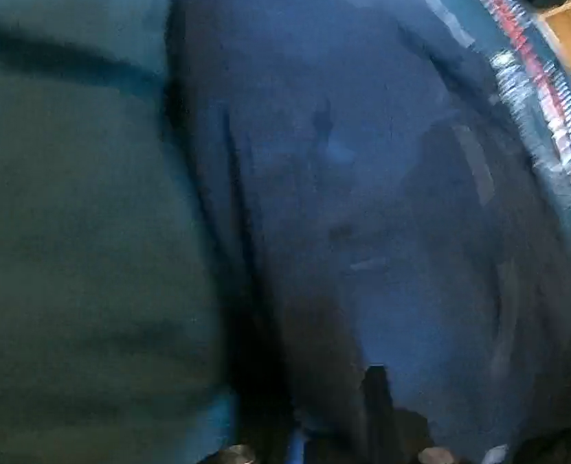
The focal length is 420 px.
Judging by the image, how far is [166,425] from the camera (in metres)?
0.095

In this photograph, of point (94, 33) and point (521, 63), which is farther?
point (521, 63)

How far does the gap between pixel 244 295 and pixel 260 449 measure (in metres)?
0.052

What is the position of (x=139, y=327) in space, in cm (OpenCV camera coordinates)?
(-3.7, 2.3, 10.0)

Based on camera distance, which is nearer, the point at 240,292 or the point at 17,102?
the point at 17,102

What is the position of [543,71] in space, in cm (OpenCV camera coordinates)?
(63.1, -42.6, 86.9)

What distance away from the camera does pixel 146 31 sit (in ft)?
0.409

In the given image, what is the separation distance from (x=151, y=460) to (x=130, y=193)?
0.069 meters

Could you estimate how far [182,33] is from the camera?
0.139 meters

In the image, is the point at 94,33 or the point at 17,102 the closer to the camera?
the point at 17,102

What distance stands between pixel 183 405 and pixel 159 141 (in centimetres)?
7.6

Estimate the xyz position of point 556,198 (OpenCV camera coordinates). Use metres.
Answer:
(0.403, -0.059, 0.542)

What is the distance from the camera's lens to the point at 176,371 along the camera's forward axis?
10.2cm

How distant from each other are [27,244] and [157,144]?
5.2 centimetres

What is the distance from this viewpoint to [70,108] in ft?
0.323

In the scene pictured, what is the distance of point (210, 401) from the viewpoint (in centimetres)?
10.6

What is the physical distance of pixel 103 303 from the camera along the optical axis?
95 mm

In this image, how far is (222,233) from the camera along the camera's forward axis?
126 millimetres

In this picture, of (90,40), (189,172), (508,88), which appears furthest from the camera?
(508,88)

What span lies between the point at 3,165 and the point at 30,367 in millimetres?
45

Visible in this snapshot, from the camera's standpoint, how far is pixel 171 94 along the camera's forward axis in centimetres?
13.2

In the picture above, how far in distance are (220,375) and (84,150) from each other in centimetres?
7.0

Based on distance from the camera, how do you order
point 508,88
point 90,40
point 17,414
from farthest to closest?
point 508,88 > point 90,40 > point 17,414
